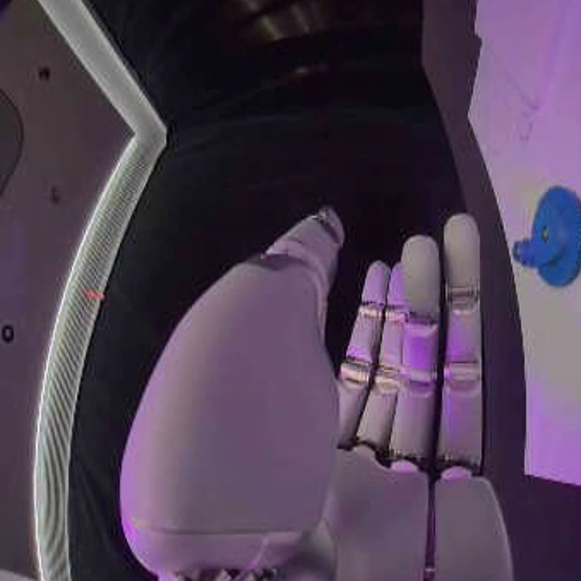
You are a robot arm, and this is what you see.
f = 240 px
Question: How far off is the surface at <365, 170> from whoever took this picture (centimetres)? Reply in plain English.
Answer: In this image, the depth of the surface at <365, 170> is roughly 74.5 cm.

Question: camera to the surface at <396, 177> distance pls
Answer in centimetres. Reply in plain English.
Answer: Looking through the camera, the surface at <396, 177> is about 69.3 cm away.

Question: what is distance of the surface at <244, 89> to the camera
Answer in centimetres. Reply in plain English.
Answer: The estimated depth of the surface at <244, 89> from the camera is 117.9 cm.

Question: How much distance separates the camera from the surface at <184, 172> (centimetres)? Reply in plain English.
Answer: Relative to the camera, the surface at <184, 172> sits at a depth of 116.7 cm.

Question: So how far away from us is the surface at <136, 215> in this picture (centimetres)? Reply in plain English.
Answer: Judging by eye, the surface at <136, 215> is 125.7 cm from the camera.

